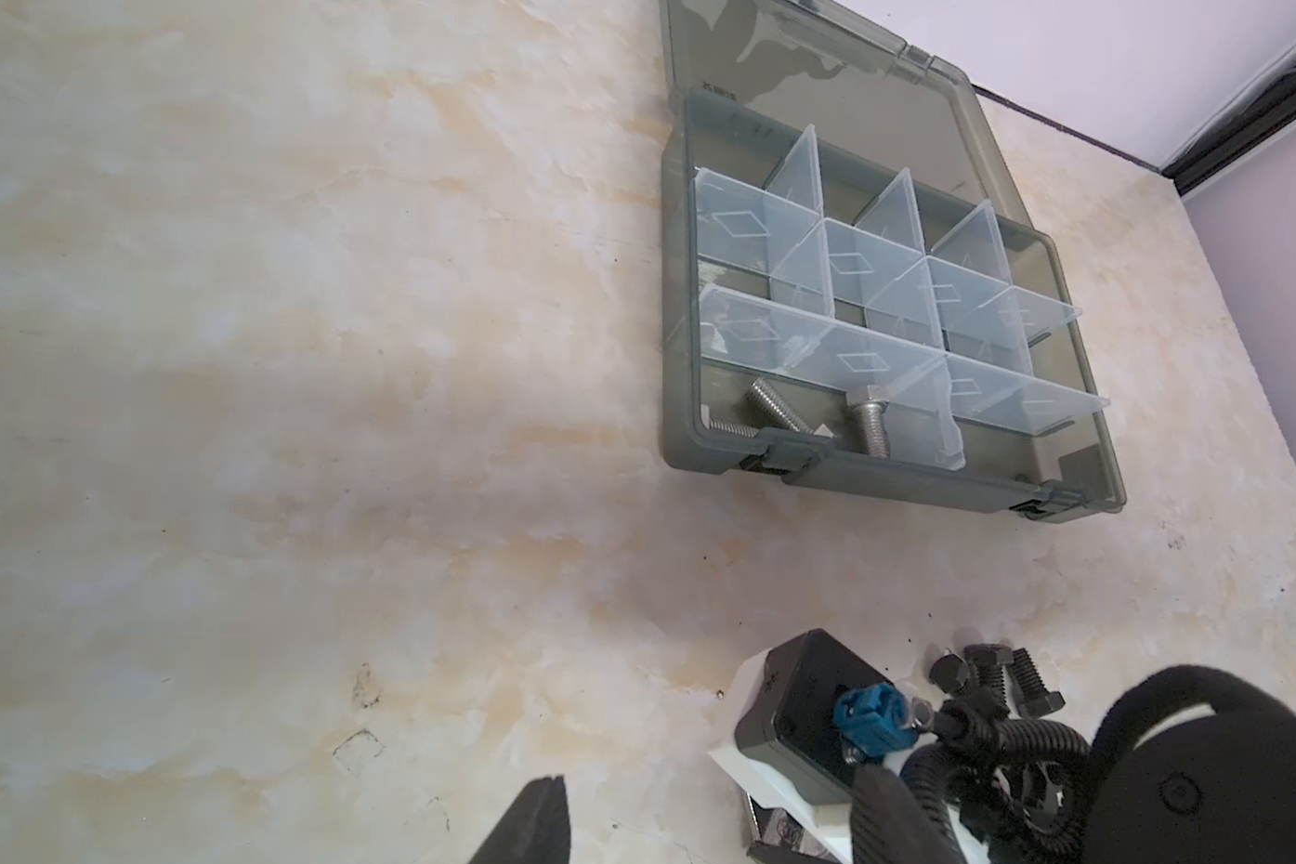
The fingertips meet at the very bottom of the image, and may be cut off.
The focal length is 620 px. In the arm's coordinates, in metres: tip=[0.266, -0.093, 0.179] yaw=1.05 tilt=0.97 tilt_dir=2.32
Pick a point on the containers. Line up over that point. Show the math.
Containers: at (847, 263)
Where the gripper would land: (516, 789)
Offset right in the image ≈ 0.154 m
Offset up in the image ≈ 0.259 m
Image right, in the arm's axes = (cos(yaw), sin(yaw)) = (cos(1.05), sin(1.05)) = (0.498, 0.867)
Image up, in the arm's axes = (-sin(yaw), cos(yaw)) = (-0.867, 0.498)
Move = offset right · image right + offset up · image up = 0.154 · (0.498, 0.867) + 0.259 · (-0.867, 0.498) = (-0.148, 0.263) m
Goal = tip + move = (0.266, -0.093) + (-0.148, 0.263) = (0.118, 0.170) m
Length of the move = √((-0.148)² + 0.263²) = 0.302 m
Lined up already (within 0.02 m)? 0.302 ≥ 0.02, so no
